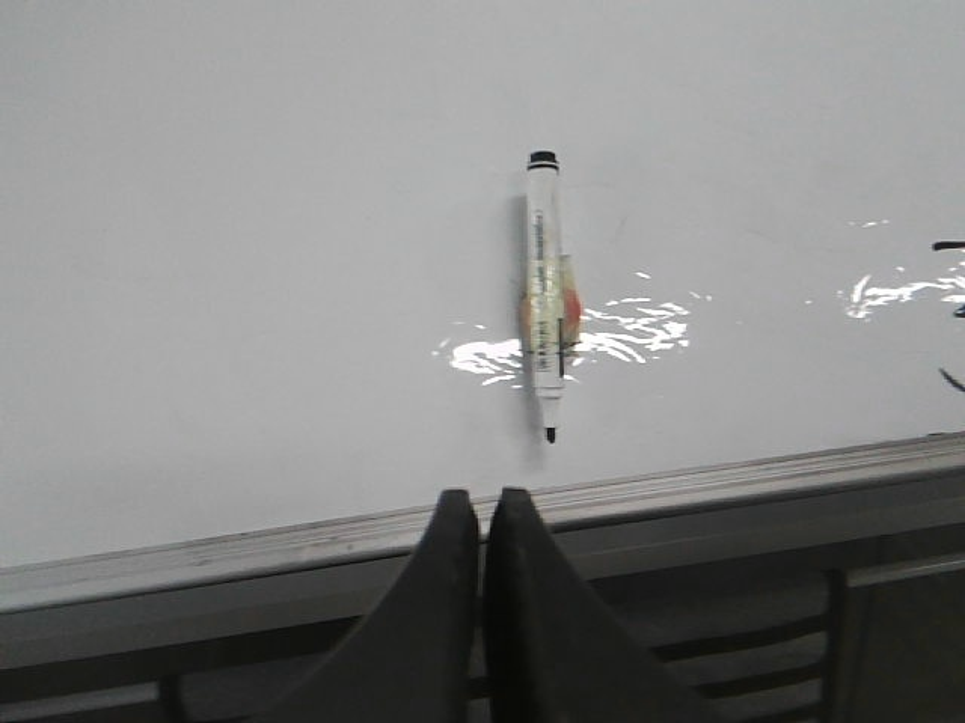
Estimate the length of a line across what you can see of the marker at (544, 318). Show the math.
Actual span: about 12.8 cm
Edge pixels: (544, 151), (544, 425)
Apparent span = 425 - 151 = 274 px
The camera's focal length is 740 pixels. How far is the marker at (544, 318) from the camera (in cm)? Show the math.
Depth = focal length * actual span / apparent span = 740 * 12.8 / 274 = 34.6 cm
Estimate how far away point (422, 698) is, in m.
0.06
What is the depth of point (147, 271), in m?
0.35
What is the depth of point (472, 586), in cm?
8.9
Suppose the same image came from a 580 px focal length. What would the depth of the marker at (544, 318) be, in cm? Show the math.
Depth = focal length * actual span / apparent span = 580 * 12.8 / 274 = 27.1 cm
